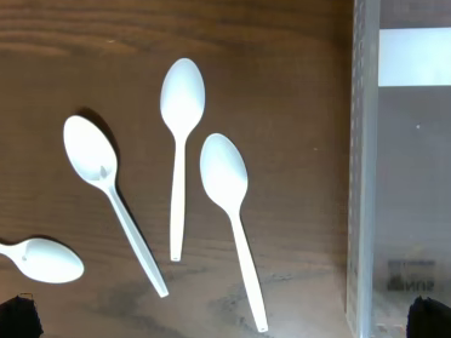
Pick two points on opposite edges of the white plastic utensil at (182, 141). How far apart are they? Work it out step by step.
Real size ≈ 15.5 cm
Opposite edges: (182, 58), (182, 244)
Size in the image = 244 - 58 = 186 px
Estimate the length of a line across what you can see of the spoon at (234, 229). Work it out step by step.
Real size ≈ 14.9 cm
Opposite edges: (215, 133), (251, 309)
Size in the image = √((251 - 215)² + (309 - 133)²) = 180 px
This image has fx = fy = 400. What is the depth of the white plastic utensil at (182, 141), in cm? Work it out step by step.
Distance from the camera = focal length × real size / size in the image = 400 × 15.5 / 186 = 33.3 cm
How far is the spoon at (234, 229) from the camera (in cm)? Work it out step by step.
Distance from the camera = focal length × real size / size in the image = 400 × 14.9 / 180 = 33.1 cm
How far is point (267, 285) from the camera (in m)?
0.327
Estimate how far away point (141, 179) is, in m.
0.334
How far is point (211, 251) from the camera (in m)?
0.330
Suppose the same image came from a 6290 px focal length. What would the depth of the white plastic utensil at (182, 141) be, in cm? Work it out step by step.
Distance from the camera = focal length × real size / size in the image = 6290 × 15.5 / 186 = 524.2 cm
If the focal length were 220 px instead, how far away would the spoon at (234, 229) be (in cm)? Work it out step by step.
Distance from the camera = focal length × real size / size in the image = 220 × 14.9 / 180 = 18.2 cm
